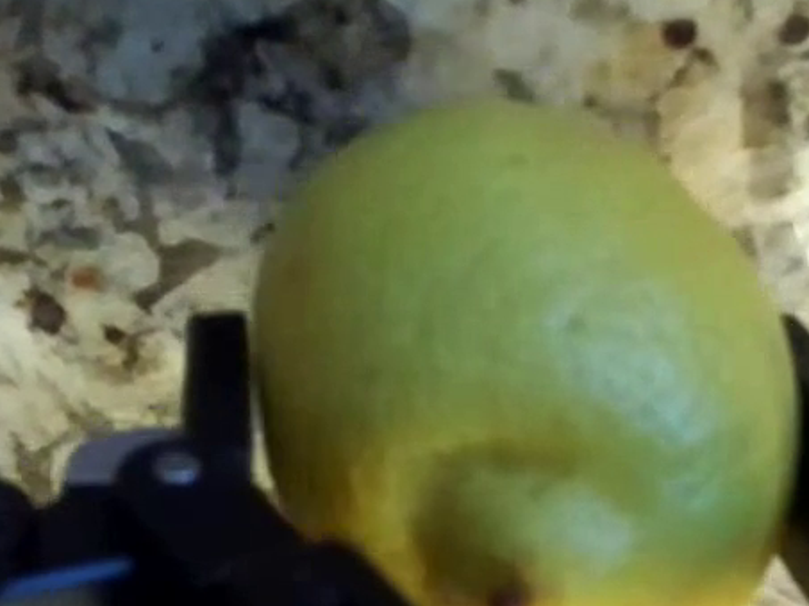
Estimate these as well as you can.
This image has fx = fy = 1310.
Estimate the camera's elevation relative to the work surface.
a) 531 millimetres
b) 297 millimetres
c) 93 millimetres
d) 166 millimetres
d) 166 millimetres

